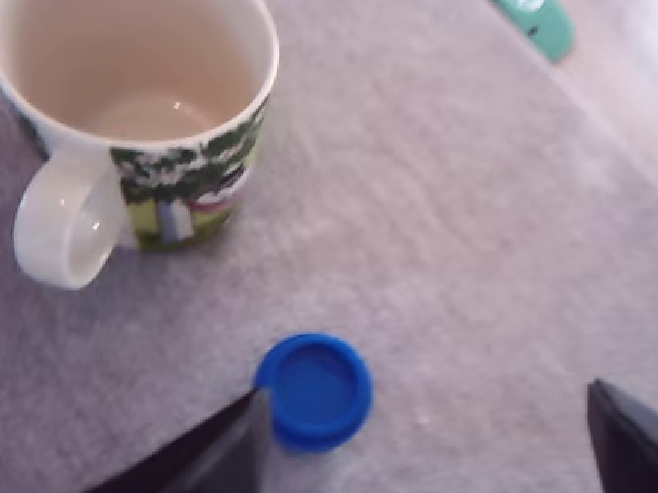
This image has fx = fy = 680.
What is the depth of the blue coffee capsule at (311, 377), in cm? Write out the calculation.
Actual size ≈ 3.5 cm
Endpoints: (294, 336), (340, 445)
Size in the image = √((340 - 294)² + (445 - 336)²) = 118 px
Distance from the camera = focal length · actual size / size in the image = 680 · 3.5 / 118 = 20.2 cm
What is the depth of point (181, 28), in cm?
24.6
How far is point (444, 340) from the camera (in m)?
0.268
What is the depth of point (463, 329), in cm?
27.2
